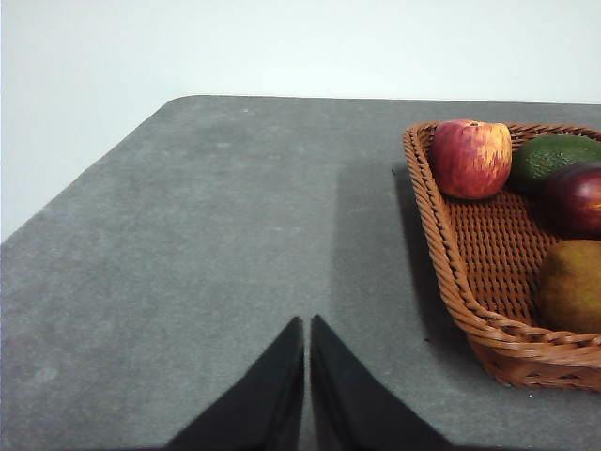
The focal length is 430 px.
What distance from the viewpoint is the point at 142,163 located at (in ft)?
1.607

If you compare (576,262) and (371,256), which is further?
(371,256)

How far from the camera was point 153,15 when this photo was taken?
0.657m

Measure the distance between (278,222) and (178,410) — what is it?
0.192 m

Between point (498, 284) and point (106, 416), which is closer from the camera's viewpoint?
point (106, 416)

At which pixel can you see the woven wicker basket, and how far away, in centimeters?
[450,273], 23.2 centimeters

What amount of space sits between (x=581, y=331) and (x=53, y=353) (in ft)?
1.000

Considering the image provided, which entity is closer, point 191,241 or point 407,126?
point 191,241

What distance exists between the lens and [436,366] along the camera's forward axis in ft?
0.831

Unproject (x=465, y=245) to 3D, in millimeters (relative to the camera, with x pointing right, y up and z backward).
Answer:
(125, -15, -338)

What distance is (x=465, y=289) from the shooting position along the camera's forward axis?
0.716 ft

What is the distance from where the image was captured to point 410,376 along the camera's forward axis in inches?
9.76

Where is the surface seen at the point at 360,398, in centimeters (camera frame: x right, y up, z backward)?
(1.0, -3.2, -7.9)

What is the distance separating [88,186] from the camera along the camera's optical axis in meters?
0.442

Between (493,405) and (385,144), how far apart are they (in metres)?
0.371

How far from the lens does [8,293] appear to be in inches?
12.00

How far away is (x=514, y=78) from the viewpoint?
0.677m

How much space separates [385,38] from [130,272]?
52.6 centimetres
